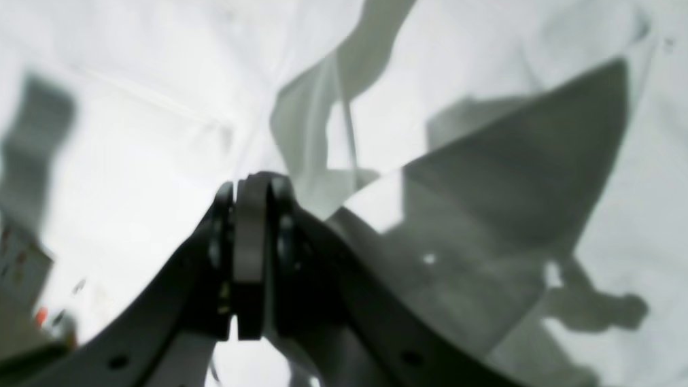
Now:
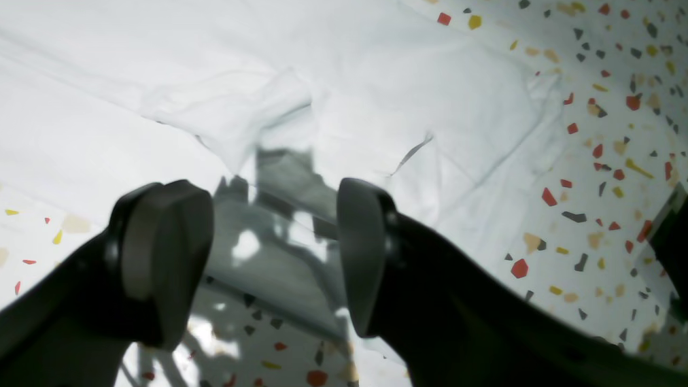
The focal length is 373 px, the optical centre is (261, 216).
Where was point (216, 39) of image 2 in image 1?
[332, 6]
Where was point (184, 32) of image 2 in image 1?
[295, 4]
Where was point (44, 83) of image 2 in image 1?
[156, 81]
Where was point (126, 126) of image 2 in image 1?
[230, 118]
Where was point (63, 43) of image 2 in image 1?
[173, 38]
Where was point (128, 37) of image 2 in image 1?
[235, 21]
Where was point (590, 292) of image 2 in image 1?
out of view
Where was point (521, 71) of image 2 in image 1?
out of view
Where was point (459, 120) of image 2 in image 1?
out of view
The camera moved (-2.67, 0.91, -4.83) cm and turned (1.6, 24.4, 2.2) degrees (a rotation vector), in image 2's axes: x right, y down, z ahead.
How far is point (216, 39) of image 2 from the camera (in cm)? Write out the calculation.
In image 1: (332, 6)
Lens distortion: small
Corrected for the turn = (332, 6) rotated by (-1.6, -24.4, -2.2) degrees = (163, 17)
Shift in x = 163 − 216 = -53 px
Pixels from centre = 163 − 261 = -98 px
Depth = (focal length × move right − pixels from centre × move ahead) / shift = (373 × (-2.67) − (-98) × (-4.83)) / (-53) = (-995.91 − 473.34) / (-53) = -1469.25 / (-53) = 27.7 cm
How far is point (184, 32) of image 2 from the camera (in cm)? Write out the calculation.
In image 1: (295, 4)
Lens distortion: small
Corrected for the turn = (295, 4) rotated by (-1.6, -24.4, -2.2) degrees = (123, 8)
Shift in x = 123 − 184 = -61 px
Pixels from centre = 123 − 261 = -138 px
Depth = (focal length × move right − pixels from centre × move ahead) / shift = (373 × (-2.67) − (-138) × (-4.83)) / (-61) = (-995.91 − 666.54) / (-61) = -1662.45 / (-61) = 27.3 cm
